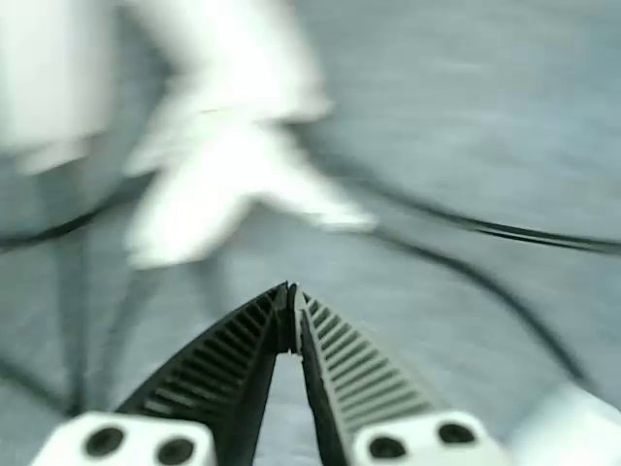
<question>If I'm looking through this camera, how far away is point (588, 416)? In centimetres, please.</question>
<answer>19.4 cm.</answer>
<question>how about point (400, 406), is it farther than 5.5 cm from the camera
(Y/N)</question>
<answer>Y.</answer>
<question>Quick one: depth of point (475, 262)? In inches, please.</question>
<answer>6.6 in.</answer>
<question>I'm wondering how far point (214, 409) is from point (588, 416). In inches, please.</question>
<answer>7.3 in.</answer>
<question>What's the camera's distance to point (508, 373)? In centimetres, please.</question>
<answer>18.8 cm.</answer>
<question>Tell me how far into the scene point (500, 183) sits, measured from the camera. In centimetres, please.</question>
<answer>15.6 cm.</answer>
